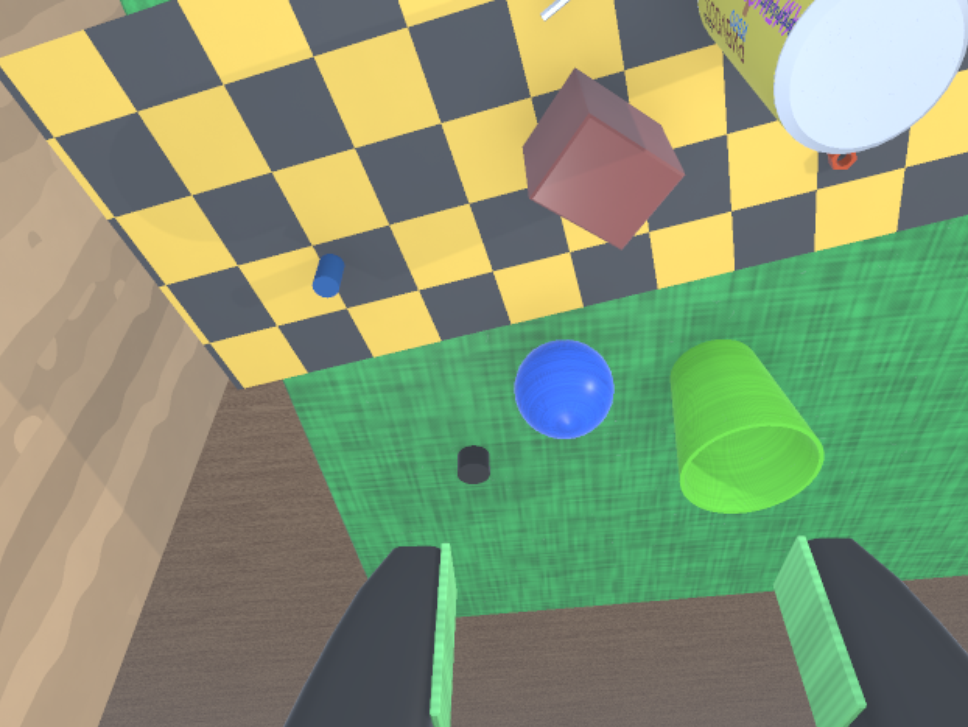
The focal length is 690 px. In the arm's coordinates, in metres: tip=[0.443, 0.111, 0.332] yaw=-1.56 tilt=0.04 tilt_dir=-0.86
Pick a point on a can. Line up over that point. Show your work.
Can: pixel (842, 63)
Where the gripper would land: (520, 14)
Error right in the image ≈ 0.105 m
Error up in the image ≈ 0.015 m (measured parallel to the ground, though from here the point appears below the landing spot)
Image right, in the arm's axes = (cos(yaw), sin(yaw)) = (cos(-1.56), sin(-1.56)) = (0.011, -1.000)
Image up, in the arm's axes = (-sin(yaw), cos(yaw)) = (1.000, 0.011)
Move = error right × image right + error up × image up = 0.105 × (0.011, -1.000) + 0.015 × (1.000, 0.011) = (0.016, -0.105) m
Target = tip + move = (0.443, 0.111) + (0.016, -0.105) = (0.459, 0.006) m
Length of the move = √(0.016² + (-0.105)²) = 0.106 m
Lined up before moving (within 0.02 m)? 0.106 ≥ 0.02, so no
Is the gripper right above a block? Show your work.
Block: pixel (599, 161)
Where the gripper would land: (520, 14)
Error right in the image ≈ 0.033 m
Error up in the image ≈ -0.047 m
Image right, in the arm's axes = (cos(yaw), sin(yaw)) = (cos(-1.56), sin(-1.56)) = (0.011, -1.000)
Image up, in the arm's axes = (-sin(yaw), cos(yaw)) = (1.000, 0.011)
Move = error right × image right + error up × image up = 0.033 × (0.011, -1.000) + (-0.047) × (1.000, 0.011) = (-0.047, -0.034) m
Target = tip + move = (0.443, 0.111) + (-0.047, -0.034) = (0.396, 0.077) m
Length of the move = √((-0.047)² + (-0.034)²) = 0.058 m
Lined up (within 0.02 m)? 0.058 ≥ 0.02, so no
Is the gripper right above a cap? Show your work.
Cap: pixel (329, 276)
Where the gripper would land: (520, 14)
Error right in the image ≈ -0.115 m
Error up in the image ≈ -0.132 m
Image right, in the arm's axes = (cos(yaw), sin(yaw)) = (cos(-1.56), sin(-1.56)) = (0.011, -1.000)
Image up, in the arm's axes = (-sin(yaw), cos(yaw)) = (1.000, 0.011)
Move = error right × image right + error up × image up = -0.115 × (0.011, -1.000) + (-0.132) × (1.000, 0.011) = (-0.133, 0.114) m
Target = tip + move = (0.443, 0.111) + (-0.133, 0.114) = (0.310, 0.225) m
Length of the move = √((-0.133)² + 0.114²) = 0.175 m
Lined up (within 0.02 m)? 0.175 ≥ 0.02, so no
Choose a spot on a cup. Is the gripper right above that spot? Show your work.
Cup: pixel (744, 460)
Where the gripper would land: (520, 14)
Error right in the image ≈ 0.153 m
Error up in the image ≈ -0.279 m
Image right, in the arm's axes = (cos(yaw), sin(yaw)) = (cos(-1.56), sin(-1.56)) = (0.011, -1.000)
Image up, in the arm's axes = (-sin(yaw), cos(yaw)) = (1.000, 0.011)
Move = error right × image right + error up × image up = 0.153 × (0.011, -1.000) + (-0.279) × (1.000, 0.011) = (-0.277, -0.156) m
Target = tip + move = (0.443, 0.111) + (-0.277, -0.156) = (0.166, -0.045) m
Length of the move = √((-0.277)² + (-0.156)²) = 0.318 m
Lined up (within 0.02 m)? 0.318 ≥ 0.02, so no
